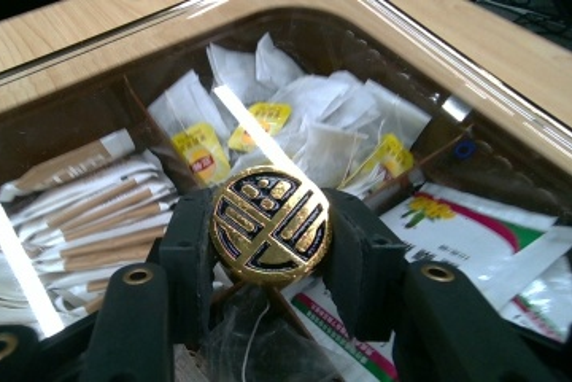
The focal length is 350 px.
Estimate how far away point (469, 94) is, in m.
0.165
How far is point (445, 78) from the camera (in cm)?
17.1
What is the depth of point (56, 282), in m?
0.131
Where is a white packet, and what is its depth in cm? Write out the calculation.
Pixel: (89, 156)
Opposite edges: (59, 157), (69, 180)
Size in pixels = √((69 − 59)² + (180 − 157)²) = 25 px
Actual size ≈ 1.2 cm
Depth = focal length × actual size / size in pixels = 350 × 1.2 / 25 = 16.8 cm
